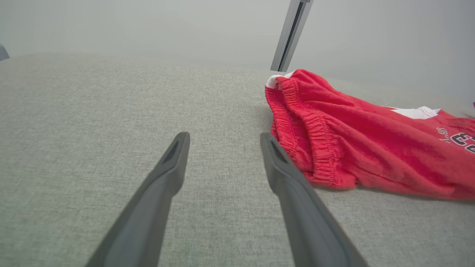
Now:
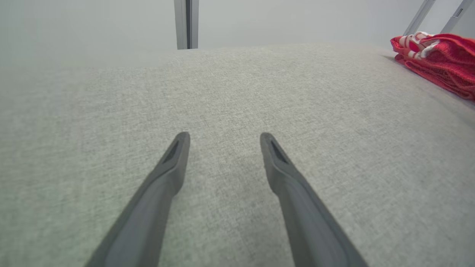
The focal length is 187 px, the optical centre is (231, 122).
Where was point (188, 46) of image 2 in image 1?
[278, 69]
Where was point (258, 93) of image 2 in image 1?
hidden
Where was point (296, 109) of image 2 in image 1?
hidden
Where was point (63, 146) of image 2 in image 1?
[250, 112]
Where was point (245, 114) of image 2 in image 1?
hidden
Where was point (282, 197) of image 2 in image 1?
on the gripper
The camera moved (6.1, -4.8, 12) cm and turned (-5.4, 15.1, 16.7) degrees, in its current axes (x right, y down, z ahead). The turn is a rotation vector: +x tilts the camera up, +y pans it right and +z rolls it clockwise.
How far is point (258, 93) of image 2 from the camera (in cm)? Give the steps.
In image 1: hidden, so can't triangulate
Estimated depth: about 18.0 cm
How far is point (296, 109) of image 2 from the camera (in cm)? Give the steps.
In image 1: hidden, so can't triangulate
Estimated depth: about 16.5 cm
